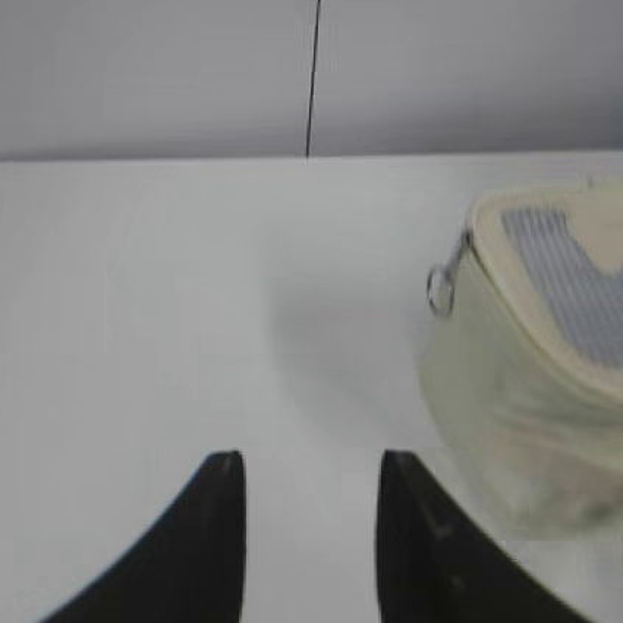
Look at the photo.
<question>Find the bag and give the pixel.</question>
<answer>column 560, row 403</answer>
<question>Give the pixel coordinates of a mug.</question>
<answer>This photo doesn't show any mug.</answer>
